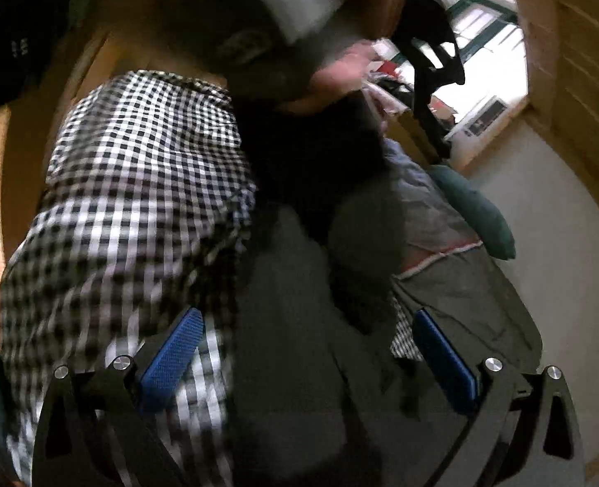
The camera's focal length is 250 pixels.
As far as I can tell, point (x=91, y=274) is 0.139 meters from the camera.
As far as I can tell, point (x=479, y=183) is 1.085 meters from the camera.
As far as I can tell, point (x=161, y=140) is 0.279 meters from the camera.
As far as I can tell, point (x=489, y=166) is 1.041 meters from the camera.
